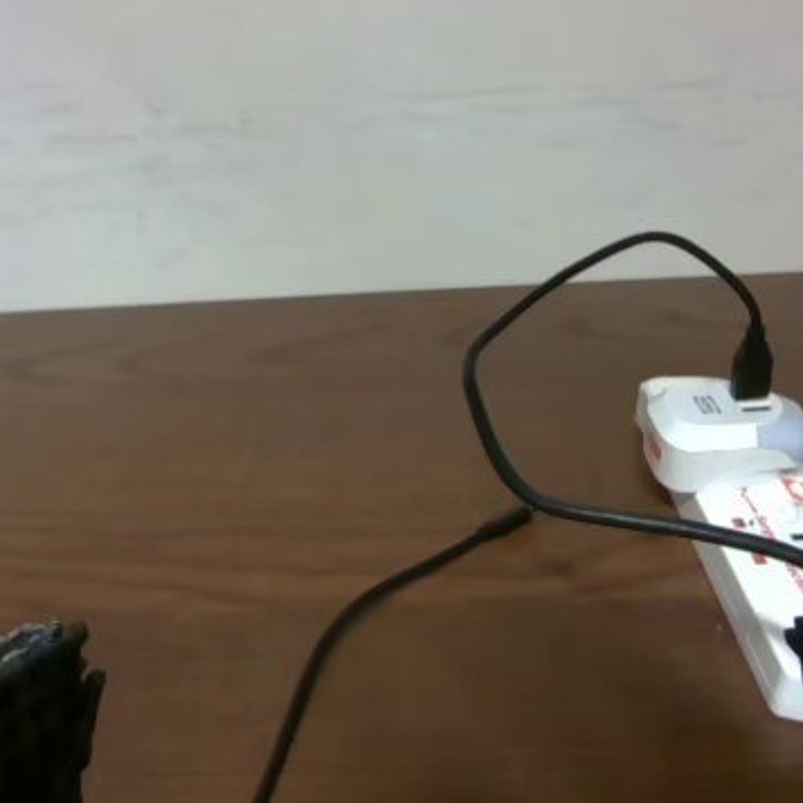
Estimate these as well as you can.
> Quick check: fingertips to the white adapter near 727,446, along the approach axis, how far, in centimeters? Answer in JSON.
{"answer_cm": 21.9}
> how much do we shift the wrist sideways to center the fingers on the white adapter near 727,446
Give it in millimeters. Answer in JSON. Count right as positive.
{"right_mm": 138}
